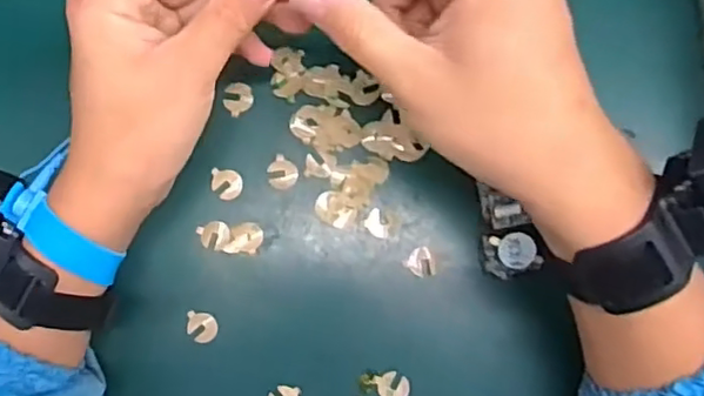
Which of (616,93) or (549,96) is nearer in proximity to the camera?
(549,96)

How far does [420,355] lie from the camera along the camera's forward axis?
0.411 meters

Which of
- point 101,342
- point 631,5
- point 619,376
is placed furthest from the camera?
point 631,5

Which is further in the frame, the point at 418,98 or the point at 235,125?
the point at 235,125

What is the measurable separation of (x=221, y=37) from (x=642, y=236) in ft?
0.641

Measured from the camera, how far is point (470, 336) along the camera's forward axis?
1.351ft

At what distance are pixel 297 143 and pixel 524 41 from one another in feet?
0.496

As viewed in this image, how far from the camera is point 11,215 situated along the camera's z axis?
12.84 inches

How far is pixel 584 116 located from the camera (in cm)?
31.5

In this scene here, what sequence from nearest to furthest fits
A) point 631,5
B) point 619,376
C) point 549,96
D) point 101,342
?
point 549,96 → point 619,376 → point 101,342 → point 631,5

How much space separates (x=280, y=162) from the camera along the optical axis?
0.413 metres

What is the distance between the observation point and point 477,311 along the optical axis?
0.413 meters

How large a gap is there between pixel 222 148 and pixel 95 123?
111 mm

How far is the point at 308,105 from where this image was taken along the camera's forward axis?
1.355 ft

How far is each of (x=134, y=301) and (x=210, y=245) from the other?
0.057 metres

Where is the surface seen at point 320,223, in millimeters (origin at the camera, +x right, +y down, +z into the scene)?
(-20, 15, 412)

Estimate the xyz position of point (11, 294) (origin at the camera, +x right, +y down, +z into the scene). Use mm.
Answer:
(-166, 46, 314)

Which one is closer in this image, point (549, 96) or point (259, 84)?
point (549, 96)

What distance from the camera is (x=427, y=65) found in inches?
12.18

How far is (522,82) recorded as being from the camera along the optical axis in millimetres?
307

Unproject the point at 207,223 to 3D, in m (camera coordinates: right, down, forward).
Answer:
(-0.086, 0.015, 0.405)

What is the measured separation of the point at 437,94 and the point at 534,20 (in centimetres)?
4.3

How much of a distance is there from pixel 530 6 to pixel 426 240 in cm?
15.4
